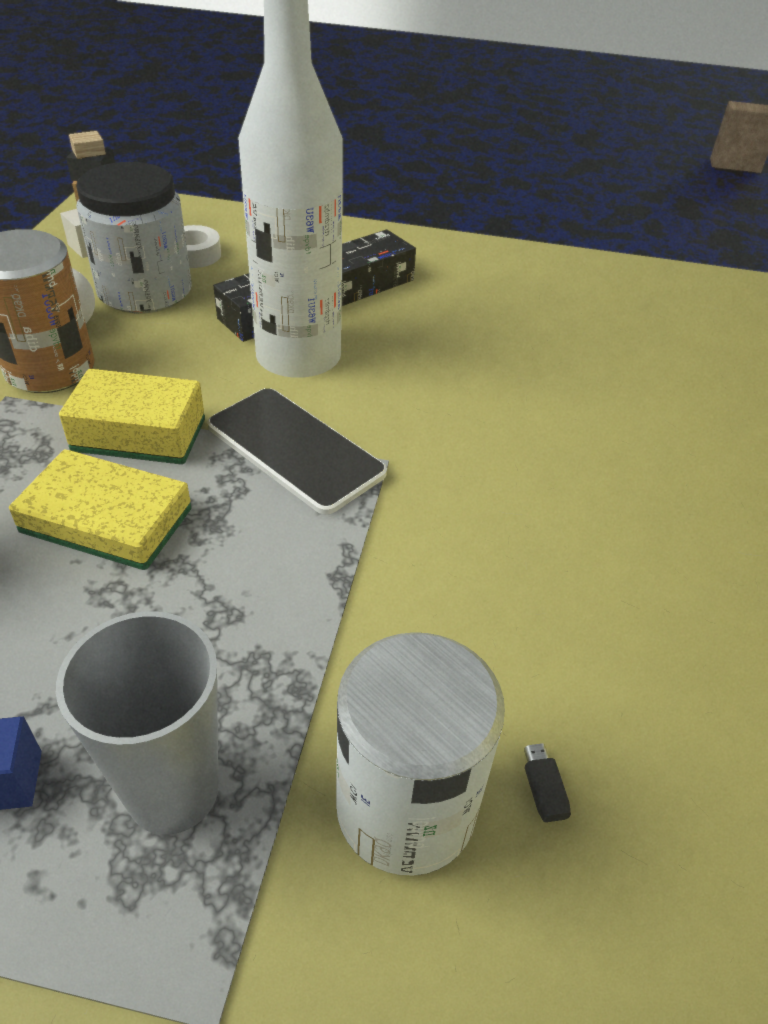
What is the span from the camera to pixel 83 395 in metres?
0.606

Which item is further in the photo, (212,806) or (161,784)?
(212,806)

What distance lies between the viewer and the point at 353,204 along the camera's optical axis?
9.402 ft

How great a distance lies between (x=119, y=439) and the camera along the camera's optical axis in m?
0.601

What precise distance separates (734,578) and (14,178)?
3.064 meters

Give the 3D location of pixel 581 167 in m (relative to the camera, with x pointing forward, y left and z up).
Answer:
(3.185, -0.773, 1.349)

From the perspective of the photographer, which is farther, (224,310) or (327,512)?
(224,310)

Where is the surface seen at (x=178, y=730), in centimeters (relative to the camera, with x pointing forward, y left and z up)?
(33.9, 8.6, -9.1)

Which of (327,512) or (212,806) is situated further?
(327,512)

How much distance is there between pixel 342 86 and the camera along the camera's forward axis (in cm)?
372.1

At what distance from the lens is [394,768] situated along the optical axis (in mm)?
334

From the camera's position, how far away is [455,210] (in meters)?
2.868

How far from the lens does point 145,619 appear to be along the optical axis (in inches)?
14.85

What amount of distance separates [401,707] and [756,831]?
225mm

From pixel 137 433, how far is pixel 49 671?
0.625 feet

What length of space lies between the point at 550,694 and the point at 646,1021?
0.171 meters

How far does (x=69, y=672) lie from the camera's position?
14.06 inches
